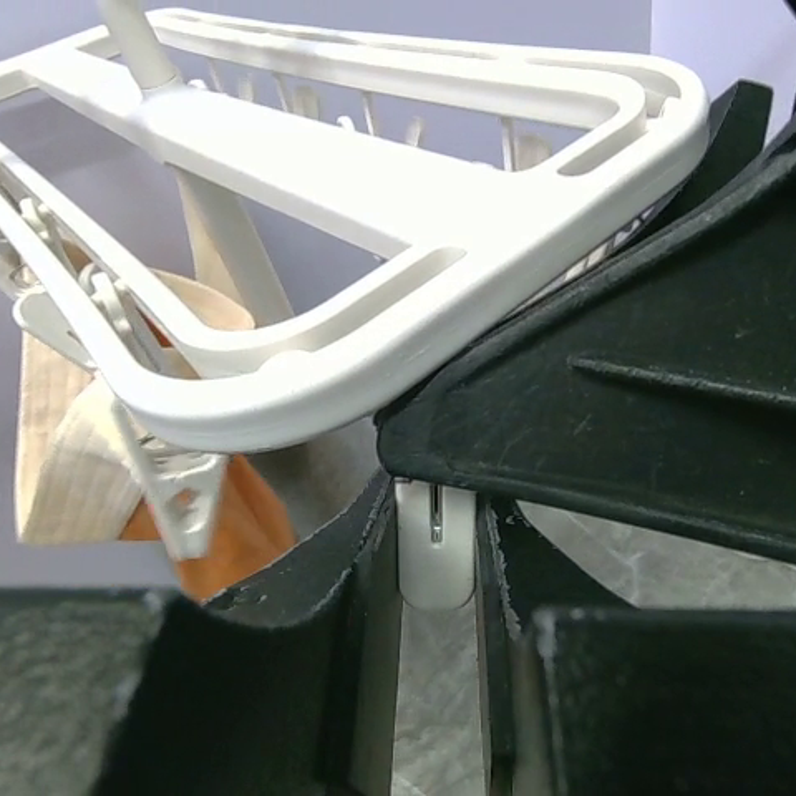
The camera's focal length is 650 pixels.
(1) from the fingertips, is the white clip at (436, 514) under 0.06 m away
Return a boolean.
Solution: True
